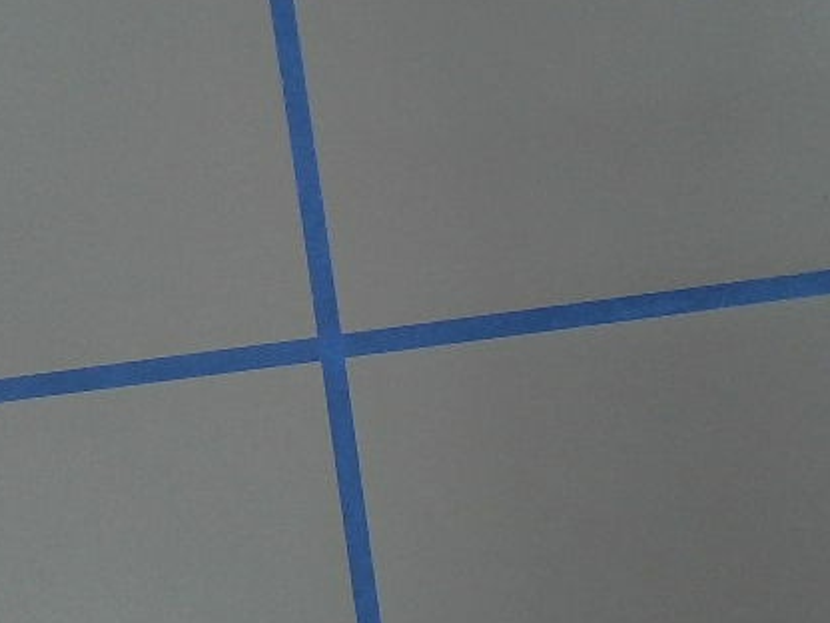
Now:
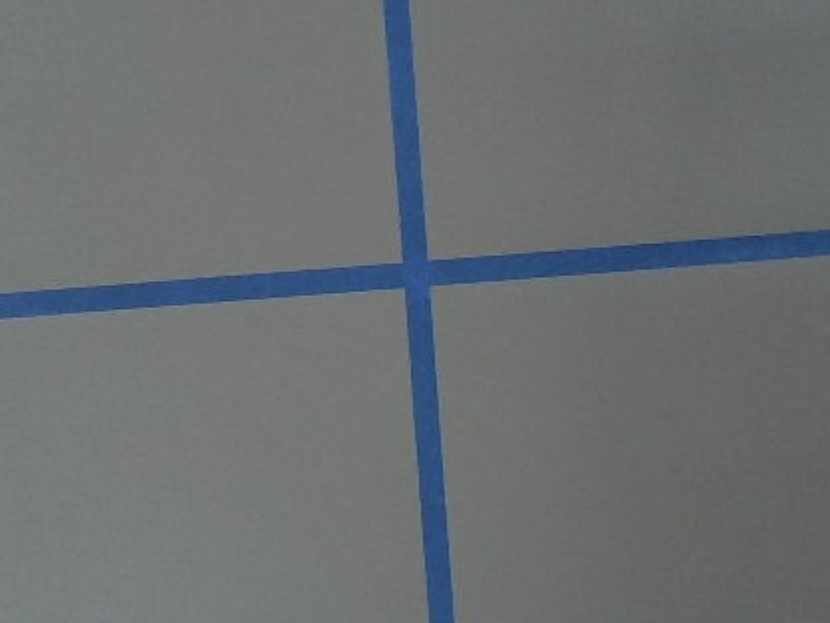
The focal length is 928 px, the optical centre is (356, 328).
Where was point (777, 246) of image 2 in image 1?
[666, 303]
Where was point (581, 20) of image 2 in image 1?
[468, 105]
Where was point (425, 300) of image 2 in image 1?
[341, 371]
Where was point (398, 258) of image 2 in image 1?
[313, 334]
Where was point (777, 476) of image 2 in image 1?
[681, 519]
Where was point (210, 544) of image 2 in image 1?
[158, 606]
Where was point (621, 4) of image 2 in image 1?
[504, 88]
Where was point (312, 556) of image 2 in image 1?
[251, 613]
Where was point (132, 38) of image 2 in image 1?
[62, 148]
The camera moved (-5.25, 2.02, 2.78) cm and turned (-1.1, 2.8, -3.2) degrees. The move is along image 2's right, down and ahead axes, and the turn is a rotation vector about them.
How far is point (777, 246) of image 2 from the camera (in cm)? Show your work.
In image 1: (666, 303)
Lens distortion: small
Without the rotation = (666, 303) rotated by (1.1, -2.8, 3.2) degrees = (618, 302)
Parallax in x = 618 - 777 = -159 px
Pixels from centre = 618 - 356 = 262 px
Depth = (focal length * move right - pixels from centre * move ahead) / parallax = (928 * (-5.25) - 262 * 2.78) / (-159) = (-4872 - 728.36) / (-159) = -5600.36 / (-159) = 35.2 cm
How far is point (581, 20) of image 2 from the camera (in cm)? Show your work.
In image 1: (468, 105)
Lens distortion: small
Without the rotation = (468, 105) rotated by (1.1, -2.8, 3.2) degrees = (435, 93)
Parallax in x = 435 - 581 = -146 px
Pixels from centre = 435 - 356 = 79 px
Depth = (focal length * move right - pixels from centre * move ahead) / parallax = (928 * (-5.25) - 79 * 2.78) / (-146) = (-4872 - 219.62) / (-146) = -5091.62 / (-146) = 34.9 cm
